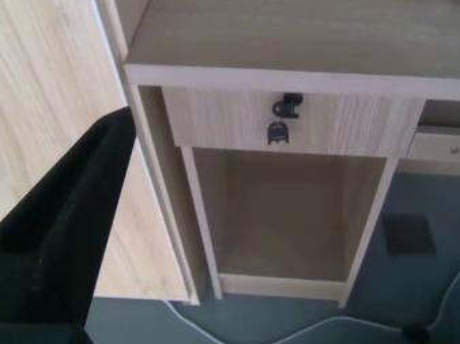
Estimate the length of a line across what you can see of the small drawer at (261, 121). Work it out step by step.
Actual size ≈ 29.0 cm
Edges: (169, 117), (414, 128)
Apparent size = sqrt((414 - 169)^2 + (128 - 117)^2) = 245 px
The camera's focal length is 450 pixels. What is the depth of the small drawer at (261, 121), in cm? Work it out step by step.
Distance = focal length * actual size / apparent size = 450 * 29.0 / 245 = 53.3 cm
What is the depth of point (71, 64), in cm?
46.6
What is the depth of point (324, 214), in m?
1.00
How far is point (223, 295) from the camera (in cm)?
100.8
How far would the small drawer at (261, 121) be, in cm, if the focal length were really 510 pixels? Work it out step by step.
Distance = focal length * actual size / apparent size = 510 * 29.0 / 245 = 60.4 cm
